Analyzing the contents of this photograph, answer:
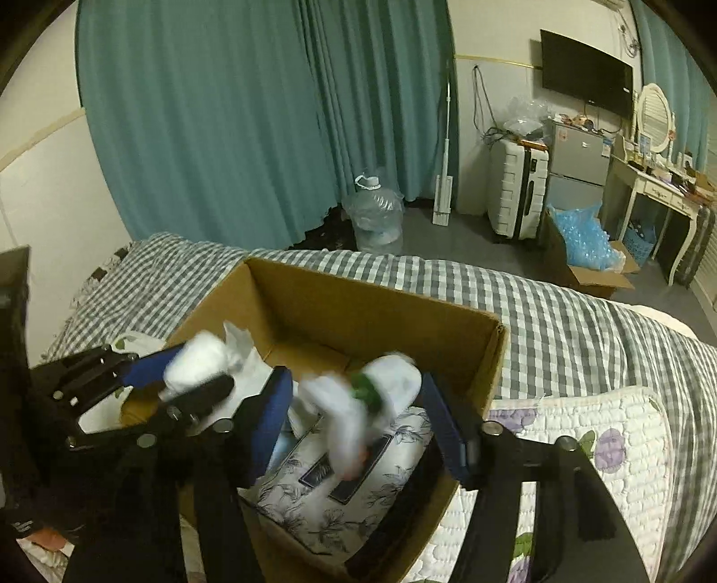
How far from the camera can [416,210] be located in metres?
1.945

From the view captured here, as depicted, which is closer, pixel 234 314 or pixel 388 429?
pixel 388 429

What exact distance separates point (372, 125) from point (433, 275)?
180.3 cm

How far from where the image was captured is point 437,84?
1349mm

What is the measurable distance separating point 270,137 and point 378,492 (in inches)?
58.92

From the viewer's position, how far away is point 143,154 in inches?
23.59

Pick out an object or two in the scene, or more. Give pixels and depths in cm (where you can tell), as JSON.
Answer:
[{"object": "floral pack", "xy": [341, 485], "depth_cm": 12.4}, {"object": "cardboard box", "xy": [359, 310], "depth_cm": 20.3}, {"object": "white-and-green plush", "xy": [359, 404]}]

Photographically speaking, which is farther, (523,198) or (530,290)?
(523,198)

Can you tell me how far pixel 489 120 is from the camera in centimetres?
133.6

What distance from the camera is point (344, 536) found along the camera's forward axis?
9.8 centimetres

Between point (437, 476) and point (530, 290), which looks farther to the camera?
point (530, 290)

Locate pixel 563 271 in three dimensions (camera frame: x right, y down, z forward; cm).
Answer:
(99.7, -14.5, 106.0)

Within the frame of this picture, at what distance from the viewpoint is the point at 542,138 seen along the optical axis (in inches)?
40.84

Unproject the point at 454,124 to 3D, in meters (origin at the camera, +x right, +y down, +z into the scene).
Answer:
(0.631, -1.153, 1.464)

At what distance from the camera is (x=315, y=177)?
1672 millimetres

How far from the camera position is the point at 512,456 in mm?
61

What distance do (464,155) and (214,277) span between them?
1773 mm

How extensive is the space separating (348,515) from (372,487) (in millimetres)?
20
